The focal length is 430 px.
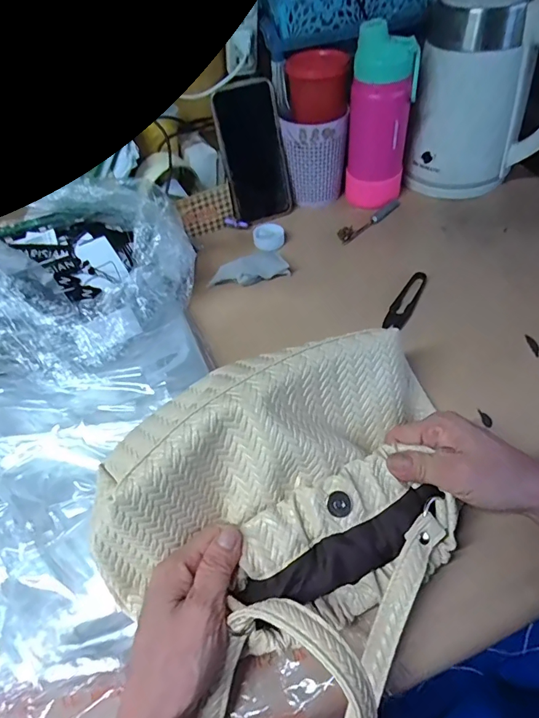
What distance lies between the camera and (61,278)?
480 mm

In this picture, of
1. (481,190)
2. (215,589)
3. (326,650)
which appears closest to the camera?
(326,650)

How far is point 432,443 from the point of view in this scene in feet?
1.058

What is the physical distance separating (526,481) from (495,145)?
0.469m

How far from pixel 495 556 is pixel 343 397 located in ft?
0.530

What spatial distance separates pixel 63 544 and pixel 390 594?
24.9 centimetres

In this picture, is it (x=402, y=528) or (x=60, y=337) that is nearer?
(x=402, y=528)

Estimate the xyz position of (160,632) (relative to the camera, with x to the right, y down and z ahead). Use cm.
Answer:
(-6.2, 15.7, 24.7)

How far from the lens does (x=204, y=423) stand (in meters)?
0.287

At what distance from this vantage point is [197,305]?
52.3cm

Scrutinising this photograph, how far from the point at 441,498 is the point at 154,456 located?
0.666ft

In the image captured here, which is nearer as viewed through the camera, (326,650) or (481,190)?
(326,650)

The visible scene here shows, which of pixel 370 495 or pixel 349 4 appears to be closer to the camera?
pixel 370 495

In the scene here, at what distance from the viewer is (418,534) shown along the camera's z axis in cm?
29.3

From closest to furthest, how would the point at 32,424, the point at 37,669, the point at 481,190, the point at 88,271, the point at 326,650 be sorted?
the point at 326,650
the point at 37,669
the point at 32,424
the point at 88,271
the point at 481,190

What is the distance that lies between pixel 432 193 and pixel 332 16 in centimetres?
26.3

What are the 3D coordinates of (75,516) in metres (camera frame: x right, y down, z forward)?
(-0.159, 0.130, 0.354)

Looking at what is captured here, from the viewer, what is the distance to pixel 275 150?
583 mm

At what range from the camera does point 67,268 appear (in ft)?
1.613

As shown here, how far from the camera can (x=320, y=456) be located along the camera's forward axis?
310mm

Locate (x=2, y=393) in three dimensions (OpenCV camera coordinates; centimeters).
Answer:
(-26.5, 3.5, 42.7)

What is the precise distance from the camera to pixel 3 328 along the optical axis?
424 millimetres

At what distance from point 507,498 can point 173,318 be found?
353 mm
